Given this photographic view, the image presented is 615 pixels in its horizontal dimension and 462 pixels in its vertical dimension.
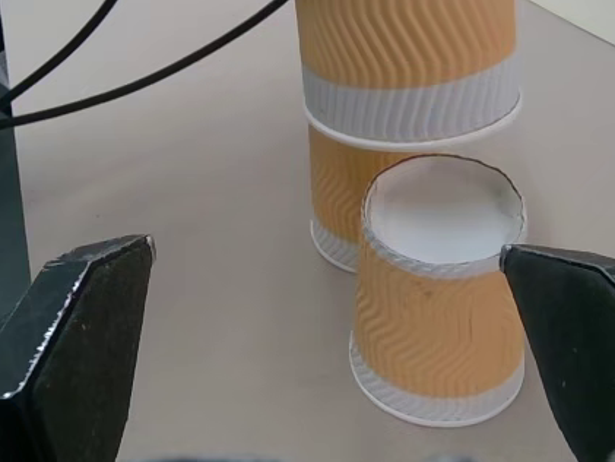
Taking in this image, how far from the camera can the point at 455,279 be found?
16.5cm

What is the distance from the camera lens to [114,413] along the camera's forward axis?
0.246 feet

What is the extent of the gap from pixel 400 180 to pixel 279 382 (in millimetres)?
102

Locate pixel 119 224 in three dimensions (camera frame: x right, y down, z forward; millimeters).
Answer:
(-105, -4, 316)

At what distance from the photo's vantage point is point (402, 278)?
17.4 centimetres

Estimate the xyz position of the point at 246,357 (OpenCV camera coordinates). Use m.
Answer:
(-0.026, 0.054, 0.246)

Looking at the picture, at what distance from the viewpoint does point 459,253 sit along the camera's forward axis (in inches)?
6.41

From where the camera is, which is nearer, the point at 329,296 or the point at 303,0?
the point at 303,0

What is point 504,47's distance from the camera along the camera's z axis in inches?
6.66

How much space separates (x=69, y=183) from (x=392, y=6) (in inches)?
10.07

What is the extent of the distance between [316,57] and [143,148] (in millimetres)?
211

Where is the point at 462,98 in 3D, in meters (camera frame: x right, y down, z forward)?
(0.045, -0.039, 0.170)

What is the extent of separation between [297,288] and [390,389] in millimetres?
73

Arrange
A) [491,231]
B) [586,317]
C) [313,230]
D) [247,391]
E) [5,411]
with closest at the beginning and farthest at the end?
[5,411], [586,317], [491,231], [247,391], [313,230]

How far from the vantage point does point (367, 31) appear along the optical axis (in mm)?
163

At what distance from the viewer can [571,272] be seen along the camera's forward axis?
3.19 inches

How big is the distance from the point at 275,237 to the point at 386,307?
0.116 m

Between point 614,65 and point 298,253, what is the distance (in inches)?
9.60

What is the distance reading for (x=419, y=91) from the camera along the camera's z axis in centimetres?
16.9

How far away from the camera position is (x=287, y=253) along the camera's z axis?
0.287 m

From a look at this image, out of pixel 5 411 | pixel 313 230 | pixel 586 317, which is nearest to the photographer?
pixel 5 411

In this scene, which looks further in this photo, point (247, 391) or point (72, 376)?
point (247, 391)

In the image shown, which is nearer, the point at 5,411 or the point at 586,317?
the point at 5,411
